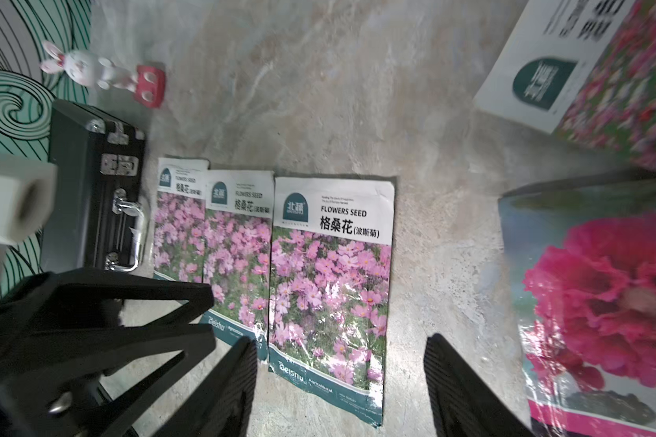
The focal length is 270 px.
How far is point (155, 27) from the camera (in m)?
0.376
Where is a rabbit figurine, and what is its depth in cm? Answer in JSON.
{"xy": [89, 70], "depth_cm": 33.3}
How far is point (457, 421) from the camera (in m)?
0.074
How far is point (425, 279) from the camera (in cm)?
17.6
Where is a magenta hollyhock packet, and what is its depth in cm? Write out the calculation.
Location: (333, 216)
Edge pixels: (323, 398), (335, 179)
Apparent size = sqrt((335 - 323)^2 + (398 - 179)^2) = 219 px
True size ≈ 16.8 cm
Depth = focal length * true size / apparent size = 270 * 16.8 / 219 = 20.7 cm
